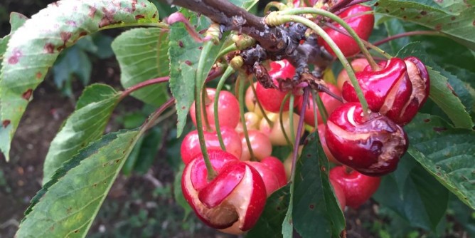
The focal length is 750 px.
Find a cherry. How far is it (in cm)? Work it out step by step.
Location: (393, 88)
Opposite edges: (342, 92), (429, 85)
Apparent size = sqrt((429 - 342)**2 + (92 - 85)**2) = 87 px
Physical size ~ 2.7 cm
Distance = focal length * physical size / apparent size = 750 * 2.7 / 87 = 23.3 cm
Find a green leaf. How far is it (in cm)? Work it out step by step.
Location: (184, 65)
Opposite edges: (178, 135), (187, 10)
Apparent size = sqrt((187 - 178)**2 + (135 - 10)**2) = 125 px
Physical size ~ 3.5 cm
Distance = focal length * physical size / apparent size = 750 * 3.5 / 125 = 21.0 cm
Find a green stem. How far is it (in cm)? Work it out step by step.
Location: (199, 107)
Opposite edges: (203, 45), (207, 179)
Apparent size = sqrt((207 - 203)**2 + (179 - 45)**2) = 134 px
Physical size ~ 3.8 cm
Distance = focal length * physical size / apparent size = 750 * 3.8 / 134 = 21.3 cm
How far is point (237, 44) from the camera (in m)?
0.230
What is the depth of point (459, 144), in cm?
26.0
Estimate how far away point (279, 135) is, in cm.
29.5
